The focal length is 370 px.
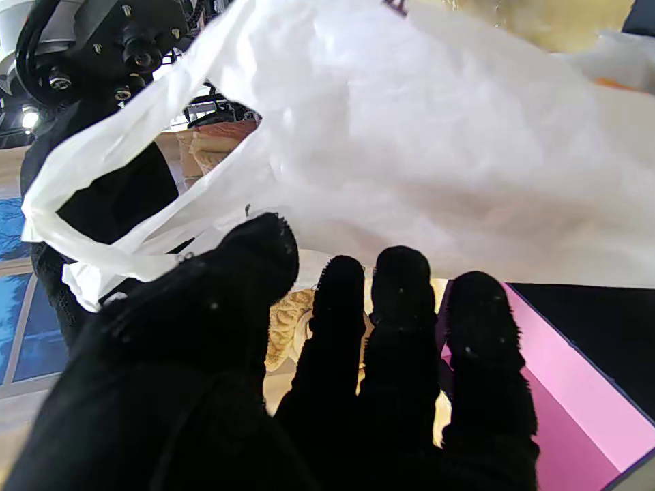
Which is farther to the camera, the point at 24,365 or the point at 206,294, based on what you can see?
the point at 24,365

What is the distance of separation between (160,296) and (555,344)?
0.949 feet

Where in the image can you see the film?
[432,178]

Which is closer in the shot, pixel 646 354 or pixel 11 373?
pixel 646 354

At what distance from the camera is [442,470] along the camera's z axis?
0.091m

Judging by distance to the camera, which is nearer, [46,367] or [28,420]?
[28,420]

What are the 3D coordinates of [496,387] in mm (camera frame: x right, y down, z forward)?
(47, 40, 110)

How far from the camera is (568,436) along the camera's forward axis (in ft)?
0.864

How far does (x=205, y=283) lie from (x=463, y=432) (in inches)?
3.32

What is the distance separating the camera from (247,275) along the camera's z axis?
80mm

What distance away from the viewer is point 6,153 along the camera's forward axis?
0.927 meters

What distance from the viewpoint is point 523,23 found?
0.256 meters

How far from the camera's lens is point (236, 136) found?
110.2 cm

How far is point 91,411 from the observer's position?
0.049 m

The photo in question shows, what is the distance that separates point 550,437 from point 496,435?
0.672 feet

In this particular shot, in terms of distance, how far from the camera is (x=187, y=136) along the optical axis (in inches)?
41.85

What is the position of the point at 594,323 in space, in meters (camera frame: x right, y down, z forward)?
(0.118, 0.035, 0.179)

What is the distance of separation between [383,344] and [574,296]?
0.127 m
